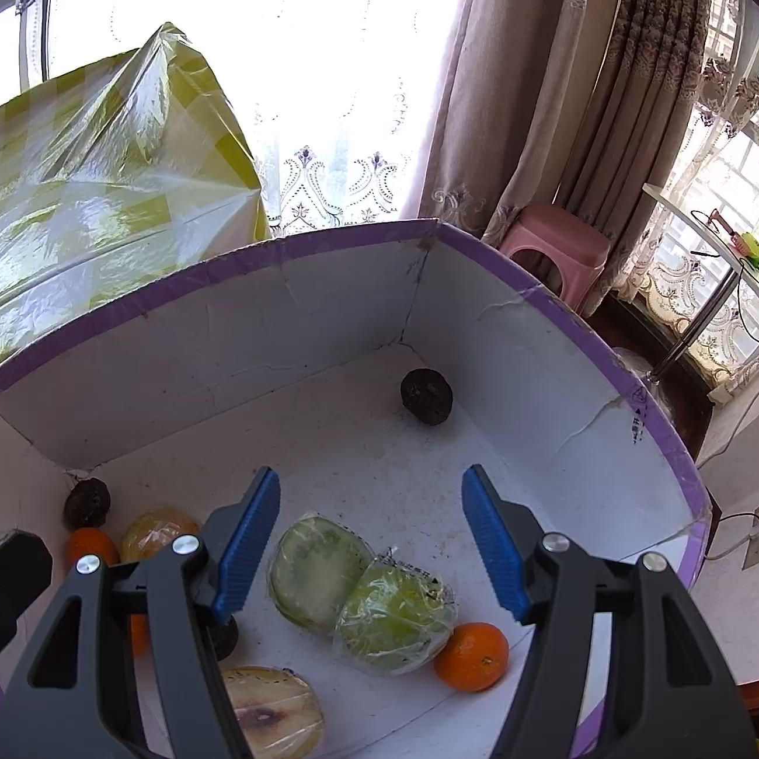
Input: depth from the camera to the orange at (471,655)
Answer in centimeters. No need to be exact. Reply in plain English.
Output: The orange at (471,655) has a depth from the camera of 14 cm.
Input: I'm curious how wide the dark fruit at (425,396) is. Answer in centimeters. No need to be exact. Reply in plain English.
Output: The real-world width of the dark fruit at (425,396) is close to 4 cm.
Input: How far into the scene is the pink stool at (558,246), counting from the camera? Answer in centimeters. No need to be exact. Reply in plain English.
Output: The depth of the pink stool at (558,246) is 80 cm.
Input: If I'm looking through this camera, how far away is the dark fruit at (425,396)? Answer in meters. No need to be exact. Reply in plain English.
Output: From the lens, the dark fruit at (425,396) is about 0.24 m away.
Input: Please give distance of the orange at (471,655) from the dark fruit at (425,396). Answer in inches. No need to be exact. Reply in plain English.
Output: The estimated distance from the dark fruit at (425,396) to the orange at (471,655) is 6 in.
